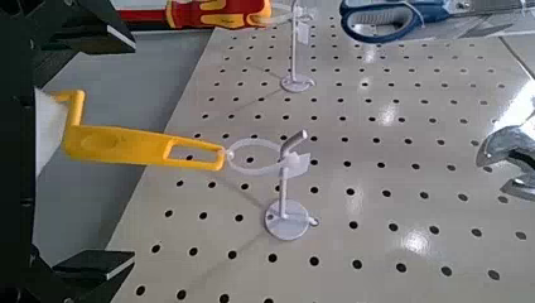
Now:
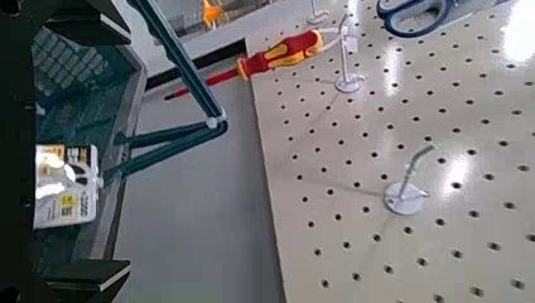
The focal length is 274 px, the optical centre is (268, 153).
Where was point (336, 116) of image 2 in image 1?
[264, 110]
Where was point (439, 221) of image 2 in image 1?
[314, 260]
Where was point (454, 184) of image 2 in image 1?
[352, 223]
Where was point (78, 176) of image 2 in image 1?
out of view
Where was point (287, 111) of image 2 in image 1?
[217, 89]
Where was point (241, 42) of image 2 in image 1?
hidden
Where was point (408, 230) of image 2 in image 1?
[272, 258]
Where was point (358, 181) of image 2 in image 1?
[248, 183]
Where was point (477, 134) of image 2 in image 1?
[401, 176]
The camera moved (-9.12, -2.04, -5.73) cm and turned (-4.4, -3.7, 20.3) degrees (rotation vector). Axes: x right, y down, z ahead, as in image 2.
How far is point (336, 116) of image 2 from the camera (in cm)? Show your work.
In image 1: (264, 110)
Lens distortion: small
Corrected for the turn = (264, 110) rotated by (4.4, 3.7, -20.3) degrees = (263, 90)
Disparity in x = 263 − 336 = -73 px
Pixels from centre = 263 − 268 = -5 px
Depth = (focal length × move right − pixels from centre × move ahead) / disparity = (274 × (-9.12) − (-5) × (-5.73)) / (-73) = (-2498.88 − 28.65) / (-73) = -2527.53 / (-73) = 34.6 cm
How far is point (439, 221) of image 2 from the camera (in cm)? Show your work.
In image 1: (314, 260)
Lens distortion: small
Corrected for the turn = (314, 260) rotated by (4.4, 3.7, -20.3) degrees = (361, 213)
Disparity in x = 361 − 439 = -78 px
Pixels from centre = 361 − 268 = 93 px
Depth = (focal length × move right − pixels from centre × move ahead) / disparity = (274 × (-9.12) − 93 × (-5.73)) / (-78) = (-2498.88 − (-532.89)) / (-78) = -1965.99 / (-78) = 25.2 cm
